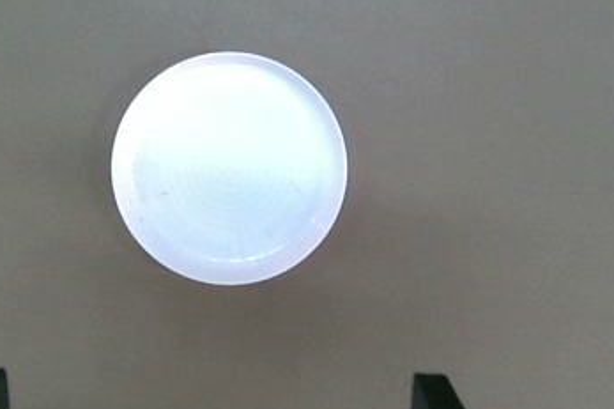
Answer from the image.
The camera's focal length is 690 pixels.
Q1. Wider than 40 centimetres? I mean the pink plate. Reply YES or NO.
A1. NO

